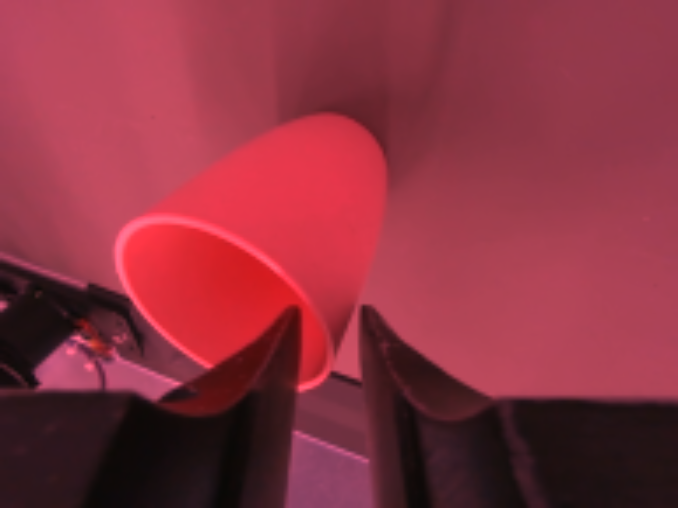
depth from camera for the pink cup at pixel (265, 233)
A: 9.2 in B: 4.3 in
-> B
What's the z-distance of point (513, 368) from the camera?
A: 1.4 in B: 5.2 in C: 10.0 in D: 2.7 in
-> C
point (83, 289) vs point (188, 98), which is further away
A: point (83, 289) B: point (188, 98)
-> A
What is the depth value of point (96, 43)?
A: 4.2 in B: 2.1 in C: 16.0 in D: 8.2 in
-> D
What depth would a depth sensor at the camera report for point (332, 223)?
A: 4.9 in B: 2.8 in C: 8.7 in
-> A
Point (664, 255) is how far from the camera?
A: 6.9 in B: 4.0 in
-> A
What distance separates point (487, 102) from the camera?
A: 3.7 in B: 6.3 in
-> B
